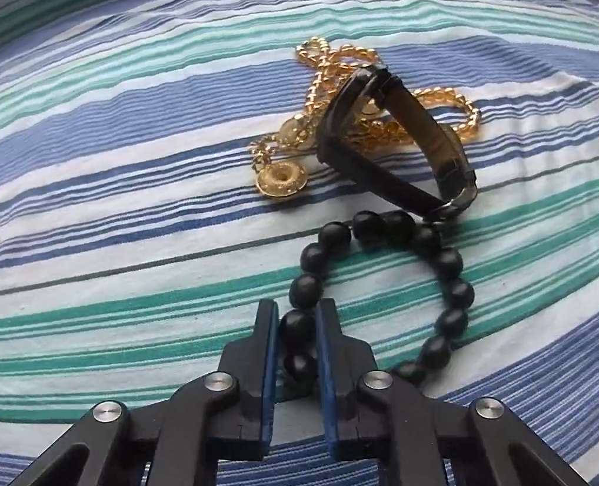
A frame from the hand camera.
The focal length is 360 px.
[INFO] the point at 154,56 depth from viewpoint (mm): 214
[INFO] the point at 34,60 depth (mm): 234
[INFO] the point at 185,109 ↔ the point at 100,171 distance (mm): 58
